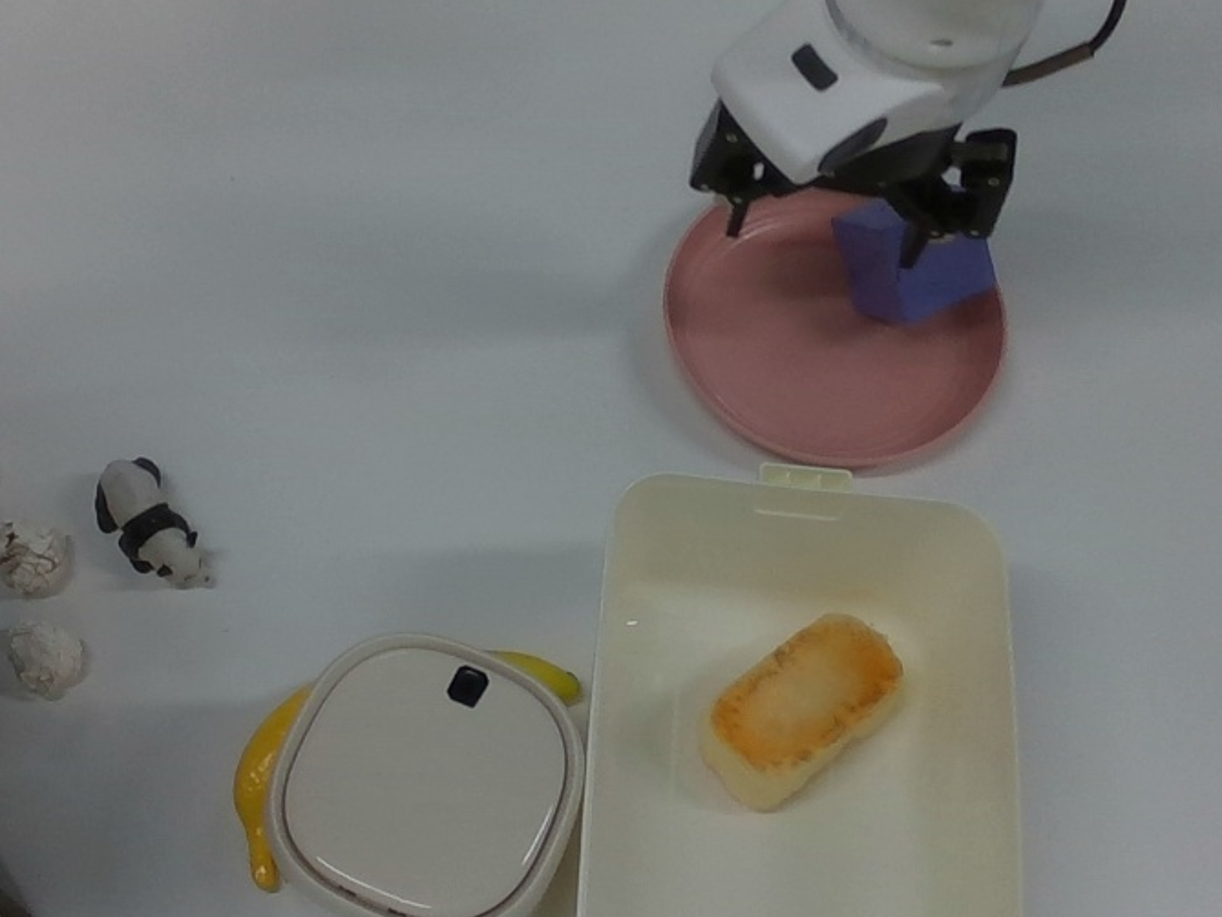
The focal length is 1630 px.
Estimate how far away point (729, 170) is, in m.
0.820
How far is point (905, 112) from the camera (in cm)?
66.5
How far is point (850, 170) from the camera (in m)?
0.740
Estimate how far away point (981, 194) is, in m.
0.781
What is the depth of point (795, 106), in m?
0.664
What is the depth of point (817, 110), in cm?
66.2
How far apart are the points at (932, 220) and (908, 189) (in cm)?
3.2
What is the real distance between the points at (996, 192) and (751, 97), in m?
0.173
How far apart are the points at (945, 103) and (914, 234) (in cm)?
17.2
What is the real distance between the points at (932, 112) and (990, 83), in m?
0.027
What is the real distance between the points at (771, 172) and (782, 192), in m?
0.011
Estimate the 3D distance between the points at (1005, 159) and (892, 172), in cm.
7.0
